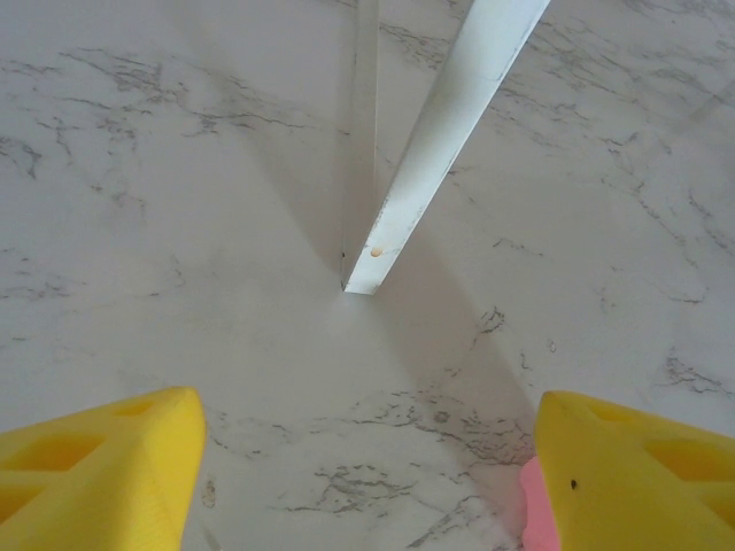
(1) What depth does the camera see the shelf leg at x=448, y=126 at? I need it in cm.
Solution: about 9.2 centimeters
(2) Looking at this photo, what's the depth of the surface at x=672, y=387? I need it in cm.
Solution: about 18.7 centimeters
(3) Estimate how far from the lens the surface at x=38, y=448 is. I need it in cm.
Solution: about 6.9 centimeters
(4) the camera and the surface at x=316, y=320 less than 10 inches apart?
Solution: yes
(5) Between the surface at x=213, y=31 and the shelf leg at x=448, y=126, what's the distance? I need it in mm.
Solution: about 165 millimeters
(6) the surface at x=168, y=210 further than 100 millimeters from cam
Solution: yes
